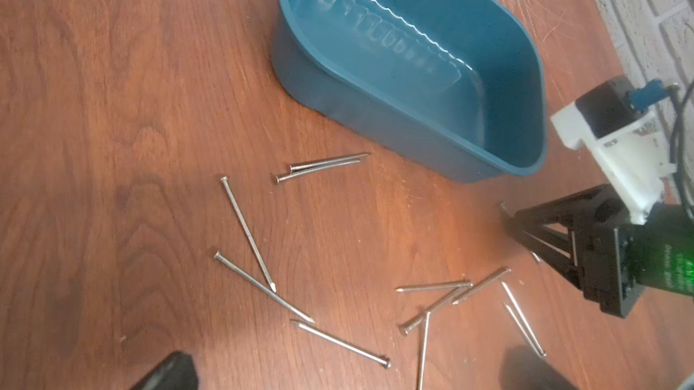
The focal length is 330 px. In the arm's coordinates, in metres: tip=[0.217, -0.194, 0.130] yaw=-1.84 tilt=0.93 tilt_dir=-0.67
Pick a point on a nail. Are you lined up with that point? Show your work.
Nail: at (264, 269)
Spot straight below the gripper: (259, 330)
Error right in the picture ≈ -0.001 m
Error up in the picture ≈ 0.033 m
Picture right, in the arm's axes = (cos(yaw), sin(yaw)) = (cos(-1.84), sin(-1.84)) = (-0.266, -0.964)
Picture up, in the arm's axes = (-sin(yaw), cos(yaw)) = (0.964, -0.266)
Move = error right · picture right + error up · picture up = -0.001 · (-0.266, -0.964) + 0.033 · (0.964, -0.266) = (0.032, -0.008) m
Target = tip + move = (0.217, -0.194) + (0.032, -0.008) = (0.249, -0.202) m
Distance to move = √(0.032² + (-0.008)²) = 0.033 m
Lined up (within 0.02 m)? 0.033 ≥ 0.02, so no
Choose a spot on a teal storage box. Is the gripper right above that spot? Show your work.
Teal storage box: at (400, 51)
Spot straight below the gripper: (259, 330)
Error right in the picture ≈ 0.111 m
Error up in the picture ≈ 0.230 m
Picture right, in the arm's axes = (cos(yaw), sin(yaw)) = (cos(-1.84), sin(-1.84)) = (-0.266, -0.964)
Picture up, in the arm's axes = (-sin(yaw), cos(yaw)) = (0.964, -0.266)
Move = error right · picture right + error up · picture up = 0.111 · (-0.266, -0.964) + 0.230 · (0.964, -0.266) = (0.192, -0.168) m
Target = tip + move = (0.217, -0.194) + (0.192, -0.168) = (0.409, -0.362) m
Distance to move = √(0.192² + (-0.168)²) = 0.255 m
Lined up (within 0.02 m)? 0.255 ≥ 0.02, so no
